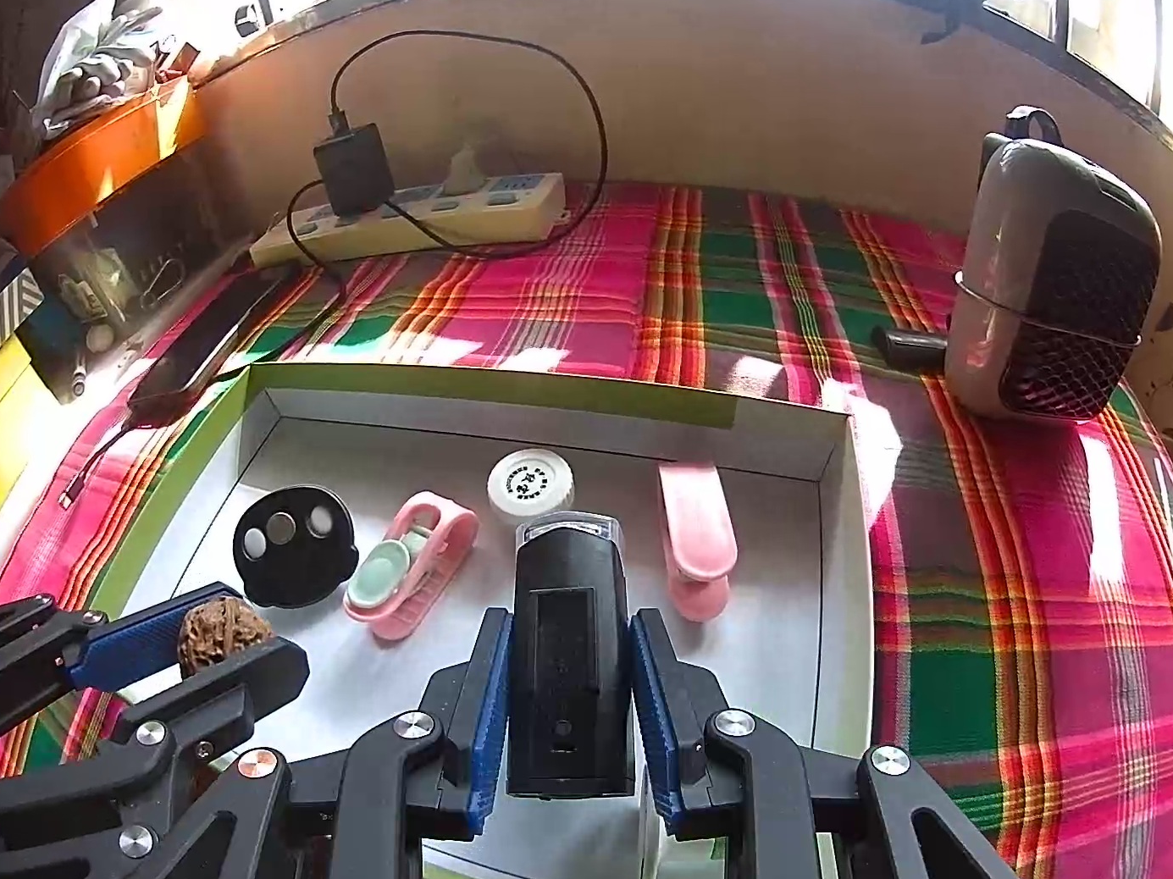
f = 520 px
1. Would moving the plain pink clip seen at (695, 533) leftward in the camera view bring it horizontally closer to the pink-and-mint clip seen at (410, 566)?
yes
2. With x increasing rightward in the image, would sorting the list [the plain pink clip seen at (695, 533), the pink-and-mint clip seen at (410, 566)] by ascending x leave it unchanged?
no
